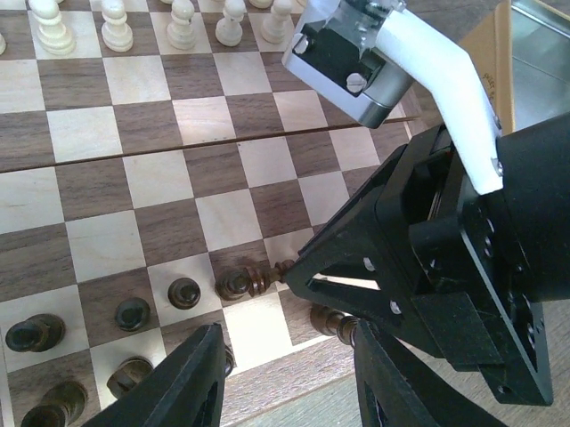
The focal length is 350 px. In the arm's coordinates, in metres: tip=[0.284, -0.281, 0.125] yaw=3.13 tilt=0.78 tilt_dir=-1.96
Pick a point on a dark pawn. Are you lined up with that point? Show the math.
Dark pawn: at (38, 334)
Where the gripper would land if lowered vertically: (231, 331)
Gap right in the picture ≈ -0.078 m
Gap up in the picture ≈ 0.001 m
Picture right, in the arm's axes = (cos(yaw), sin(yaw)) = (cos(3.13), sin(3.13)) = (-1.000, 0.012)
Picture up, in the arm's axes = (-sin(yaw), cos(yaw)) = (-0.012, -1.000)
Move = gap right * picture right + gap up * picture up = -0.078 * (-1.000, 0.012) + 0.001 * (-0.012, -1.000) = (0.078, -0.002) m
Target = tip + move = (0.284, -0.281) + (0.078, -0.002) = (0.362, -0.283) m
Distance to move = sqrt(0.078^2 + (-0.002)^2) = 0.078 m
Lined up (within 0.02 m)? 0.078 >= 0.02, so no
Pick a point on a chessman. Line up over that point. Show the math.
Chessman: at (56, 37)
Where the gripper would land if lowered vertically: (231, 331)
Gap right in the picture ≈ -0.097 m
Gap up in the picture ≈ 0.144 m
Picture right, in the arm's axes = (cos(yaw), sin(yaw)) = (cos(3.13), sin(3.13)) = (-1.000, 0.012)
Picture up, in the arm's axes = (-sin(yaw), cos(yaw)) = (-0.012, -1.000)
Move = gap right * picture right + gap up * picture up = -0.097 * (-1.000, 0.012) + 0.144 * (-0.012, -1.000) = (0.095, -0.145) m
Target = tip + move = (0.284, -0.281) + (0.095, -0.145) = (0.379, -0.426) m
Distance to move = sqrt(0.095^2 + (-0.145)^2) = 0.173 m
Already lined up (within 0.02 m)? 0.173 >= 0.02, so no
